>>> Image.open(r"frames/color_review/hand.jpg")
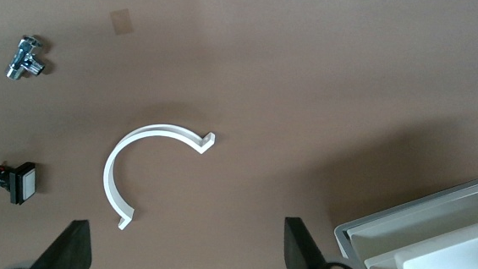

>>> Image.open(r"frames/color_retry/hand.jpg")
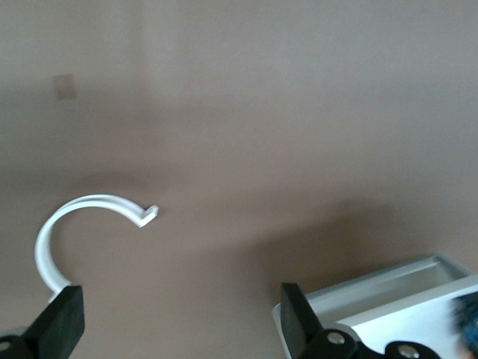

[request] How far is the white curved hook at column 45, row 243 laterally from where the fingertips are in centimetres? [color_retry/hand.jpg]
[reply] 20.4 left
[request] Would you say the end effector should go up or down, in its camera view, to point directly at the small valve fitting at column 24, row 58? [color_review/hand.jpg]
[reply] up
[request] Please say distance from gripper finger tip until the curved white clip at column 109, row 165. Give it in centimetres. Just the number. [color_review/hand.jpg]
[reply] 31.3
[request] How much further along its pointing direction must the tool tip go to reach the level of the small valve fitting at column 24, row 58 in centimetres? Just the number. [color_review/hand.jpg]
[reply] 24.7
